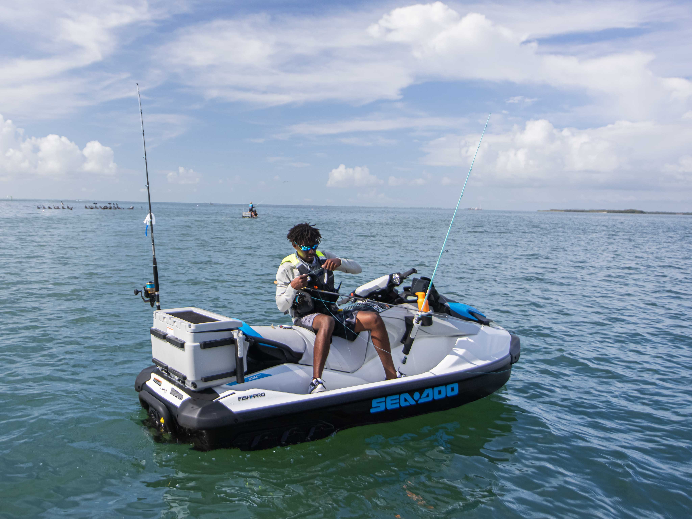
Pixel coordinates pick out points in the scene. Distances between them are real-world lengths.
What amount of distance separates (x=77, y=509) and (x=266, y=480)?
142 centimetres

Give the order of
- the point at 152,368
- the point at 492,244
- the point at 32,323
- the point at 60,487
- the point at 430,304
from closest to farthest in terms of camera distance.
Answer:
the point at 60,487, the point at 152,368, the point at 430,304, the point at 32,323, the point at 492,244

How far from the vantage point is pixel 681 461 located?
4.64 metres

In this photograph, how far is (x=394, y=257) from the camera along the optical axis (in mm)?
20125

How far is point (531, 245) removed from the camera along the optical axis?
95.9 ft

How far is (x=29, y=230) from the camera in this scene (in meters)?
32.8

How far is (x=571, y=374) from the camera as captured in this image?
6.88m

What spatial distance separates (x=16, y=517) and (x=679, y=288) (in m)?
16.8

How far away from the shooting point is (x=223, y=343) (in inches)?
157

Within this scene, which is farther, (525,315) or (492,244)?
(492,244)

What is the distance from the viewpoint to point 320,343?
4.62 metres

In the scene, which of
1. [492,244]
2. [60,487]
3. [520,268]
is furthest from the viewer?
[492,244]

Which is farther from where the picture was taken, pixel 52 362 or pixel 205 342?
pixel 52 362

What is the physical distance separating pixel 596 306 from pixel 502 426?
7513 mm

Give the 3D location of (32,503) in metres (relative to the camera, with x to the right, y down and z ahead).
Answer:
(-2.40, 1.87, 3.51)

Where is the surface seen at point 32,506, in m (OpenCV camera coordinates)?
(-2.38, 1.87, 3.48)

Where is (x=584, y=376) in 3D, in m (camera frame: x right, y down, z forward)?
(3.55, 1.74, 6.83)

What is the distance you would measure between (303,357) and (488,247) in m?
23.2

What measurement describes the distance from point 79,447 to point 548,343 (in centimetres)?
732

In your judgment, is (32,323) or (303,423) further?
(32,323)

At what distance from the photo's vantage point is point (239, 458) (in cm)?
412

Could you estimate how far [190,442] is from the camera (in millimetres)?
4027

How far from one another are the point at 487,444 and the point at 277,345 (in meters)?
2.46
